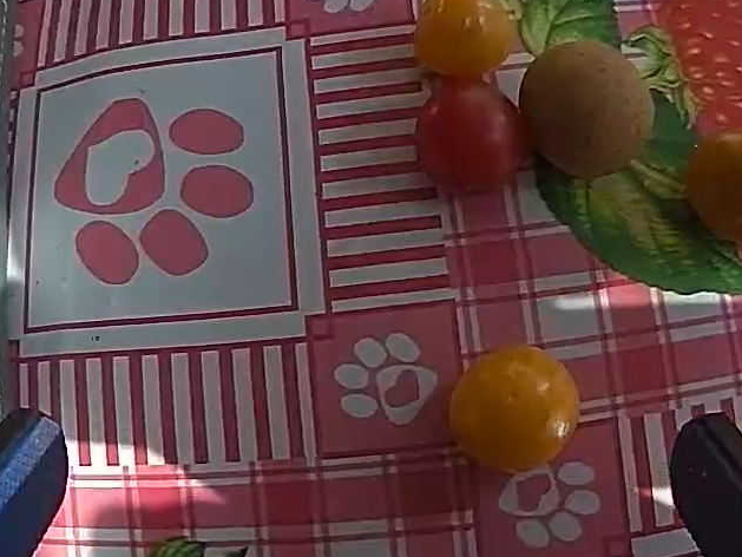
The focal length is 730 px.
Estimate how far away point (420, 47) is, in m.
0.153
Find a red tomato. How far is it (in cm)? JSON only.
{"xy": [467, 131], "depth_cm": 13.8}
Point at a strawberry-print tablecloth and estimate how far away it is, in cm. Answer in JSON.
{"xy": [171, 200], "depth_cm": 15.8}
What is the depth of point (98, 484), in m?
0.139
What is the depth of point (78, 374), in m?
0.146
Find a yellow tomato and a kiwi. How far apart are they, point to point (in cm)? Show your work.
Yellow tomato: at (511, 407), depth ≈ 12.0 cm
Kiwi: at (586, 105), depth ≈ 13.4 cm
Difference in the image plane ≈ 5.6 cm
Depth difference = 13.4 − 12.0 = 1.4 cm
Straight-line distance = √(difference in the image plane² + depth difference²) = √(5.6² + 1.4²) = 5.8 cm
